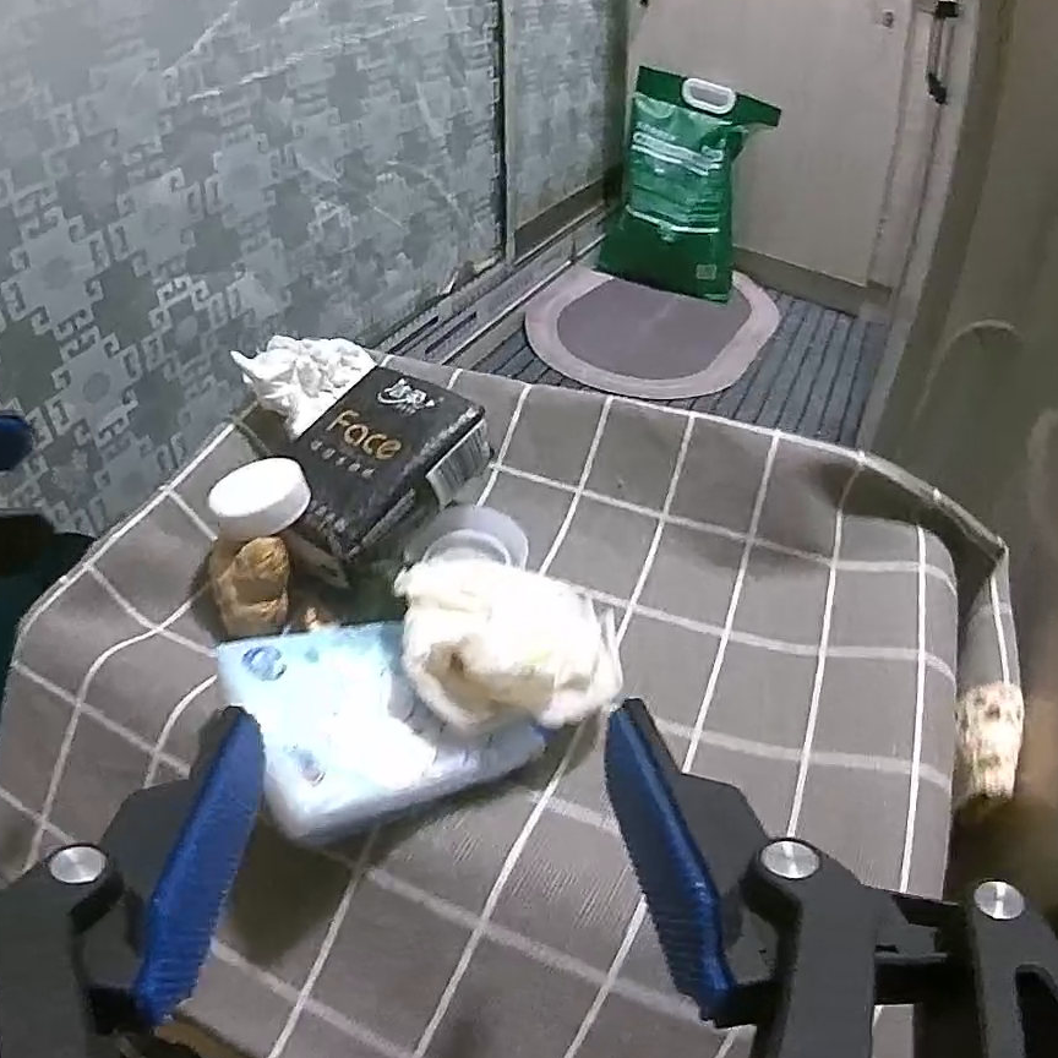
- farther one between the crumpled white tissue and the brown paper wad: The brown paper wad.
- less depth (the white-capped jar vs the blue tissue pack): The blue tissue pack.
- width across the white-capped jar: 2.9 cm.
- viewer distance to the black box: 23.8 cm.
- the frosted sliding door depth: 50.6 cm.
